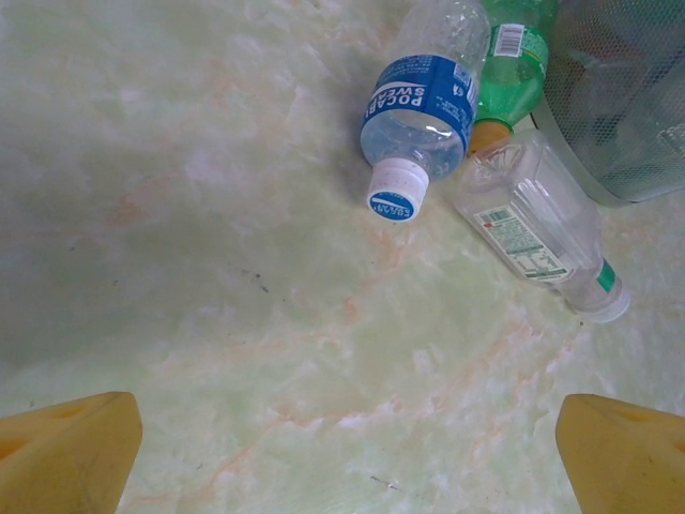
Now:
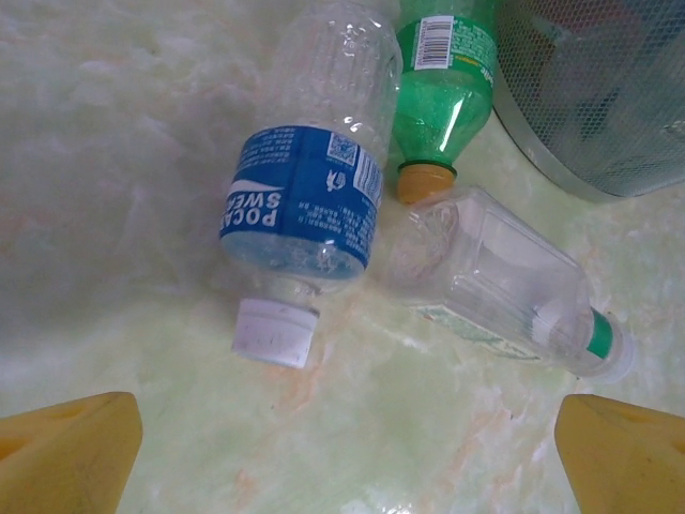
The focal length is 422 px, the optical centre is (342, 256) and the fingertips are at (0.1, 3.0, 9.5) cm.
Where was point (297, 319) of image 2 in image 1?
[421, 176]
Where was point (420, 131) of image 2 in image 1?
[492, 99]
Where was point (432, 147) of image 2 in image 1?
[500, 111]
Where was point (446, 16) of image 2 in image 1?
[519, 25]
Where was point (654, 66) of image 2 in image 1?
[654, 89]
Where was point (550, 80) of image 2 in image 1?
[578, 96]
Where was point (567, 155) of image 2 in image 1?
[584, 156]
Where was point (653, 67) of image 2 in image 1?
[653, 90]
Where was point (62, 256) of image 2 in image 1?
[251, 114]
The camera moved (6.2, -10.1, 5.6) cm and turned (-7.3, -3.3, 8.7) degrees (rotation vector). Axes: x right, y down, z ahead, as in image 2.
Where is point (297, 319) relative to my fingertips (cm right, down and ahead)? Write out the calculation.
Same point in image 1: (421, 176)
Lens distortion: small
Without the rotation = (421, 176) rotated by (7.3, 3.3, -8.7) degrees = (432, 104)
Parallax in y = 104 − 319 = -215 px
Pixels from centre = 104 − 256 = -152 px
Depth = (focal length × move down − pixels from centre × move ahead) / parallax = (422 × (-10.1) − (-152) × 5.6) / (-215) = (-4262.2 − (-851.2)) / (-215) = -3411 / (-215) = 15.9 cm
Right of the camera = (x − centre x) × depth / focal length = (297 − 342) × 15.9 / 422 = -1.7 cm
Down from the camera = (y − centre y) × depth / focal length = (319 − 256) × 15.9 / 422 = 2.4 cm
From the fingertips = (right, down, depth) − fingertips = (-1.7, 2.4, 15.9) − (0.1, 3.0, 9.5) = (-1.8, -0.6, 6.4) cm
Between the fingers? no
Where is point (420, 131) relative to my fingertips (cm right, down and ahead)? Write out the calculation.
Same point in image 1: (492, 99)
Lens distortion: small
Without the rotation = (492, 99) rotated by (7.3, 3.3, -8.7) degrees = (498, 5)
Parallax in y = 5 − 131 = -126 px
Pixels from centre = 5 − 256 = -251 px
Depth = (focal length × move down − pixels from centre × move ahead) / parallax = (422 × (-10.1) − (-251) × 5.6) / (-126) = (-4262.2 − (-1405.6)) / (-126) = -2856.6 / (-126) = 22.7 cm
Right of the camera = (x − centre x) × depth / focal length = (420 − 342) × 22.7 / 422 = 4.2 cm
Down from the camera = (y − centre y) × depth / focal length = (131 − 256) × 22.7 / 422 = -6.7 cm
From the fingertips = (right, down, depth) − fingertips = (4.2, -6.7, 22.7) − (0.1, 3.0, 9.5) = (4.1, -9.7, 13.2) cm
Between the fingers? no
